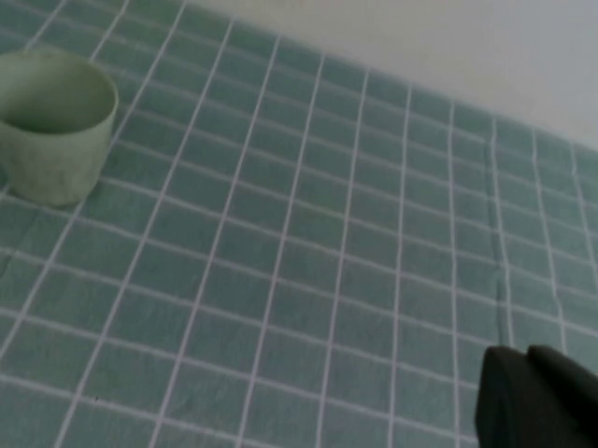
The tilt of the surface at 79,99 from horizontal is 82 deg.
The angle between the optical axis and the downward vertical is 41 deg.
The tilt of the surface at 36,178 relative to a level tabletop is 79 deg.
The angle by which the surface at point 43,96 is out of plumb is 8 deg.
